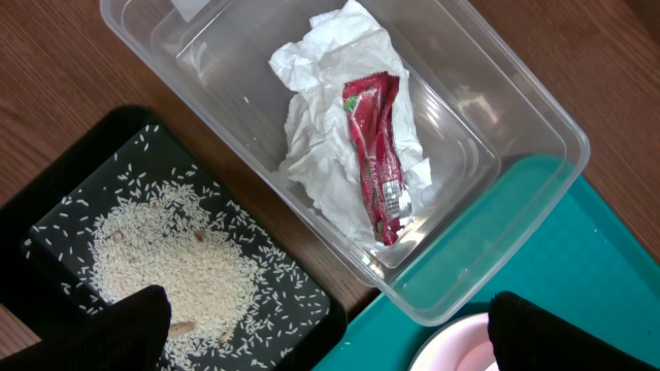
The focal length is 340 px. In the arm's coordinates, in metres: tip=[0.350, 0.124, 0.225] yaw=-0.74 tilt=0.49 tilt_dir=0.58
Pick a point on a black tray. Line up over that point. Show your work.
Black tray: at (78, 186)
Spot straight below the gripper: (298, 224)
Offset right in the image ≈ -0.197 m
Offset up in the image ≈ 0.034 m
Image right, in the arm's axes = (cos(yaw), sin(yaw)) = (cos(-0.74), sin(-0.74)) = (0.738, -0.674)
Image up, in the arm's axes = (-sin(yaw), cos(yaw)) = (0.674, 0.738)
Move = offset right × image right + offset up × image up = -0.197 × (0.738, -0.674) + 0.034 × (0.674, 0.738) = (-0.122, 0.158) m
New position = tip + move = (0.350, 0.124) + (-0.122, 0.158) = (0.228, 0.282) m
Distance to move = √((-0.122)² + 0.158²) = 0.200 m
Lined up already (within 0.02 m)? 0.200 ≥ 0.02, so no
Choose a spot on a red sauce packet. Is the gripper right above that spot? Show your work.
Red sauce packet: at (369, 93)
Spot straight below the gripper: (298, 224)
Offset right in the image ≈ 0.055 m
Offset up in the image ≈ 0.112 m
Image right, in the arm's axes = (cos(yaw), sin(yaw)) = (cos(-0.74), sin(-0.74)) = (0.738, -0.674)
Image up, in the arm's axes = (-sin(yaw), cos(yaw)) = (0.674, 0.738)
Move = offset right × image right + offset up × image up = 0.055 × (0.738, -0.674) + 0.112 × (0.674, 0.738) = (0.116, 0.046) m
New position = tip + move = (0.350, 0.124) + (0.116, 0.046) = (0.466, 0.170) m
Distance to move = √(0.116² + 0.046²) = 0.125 m
Lined up (within 0.02 m)? 0.125 ≥ 0.02, so no
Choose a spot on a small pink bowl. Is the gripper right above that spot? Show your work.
Small pink bowl: at (457, 350)
Spot straight below the gripper: (298, 224)
Offset right in the image ≈ 0.160 m
Offset up in the image ≈ -0.126 m
Image right, in the arm's axes = (cos(yaw), sin(yaw)) = (cos(-0.74), sin(-0.74)) = (0.738, -0.674)
Image up, in the arm's axes = (-sin(yaw), cos(yaw)) = (0.674, 0.738)
Move = offset right × image right + offset up × image up = 0.160 × (0.738, -0.674) + (-0.126) × (0.674, 0.738) = (0.033, -0.201) m
New position = tip + move = (0.350, 0.124) + (0.033, -0.201) = (0.383, -0.077) m
Distance to move = √(0.033² + (-0.201)²) = 0.204 m
Lined up (within 0.02 m)? 0.204 ≥ 0.02, so no
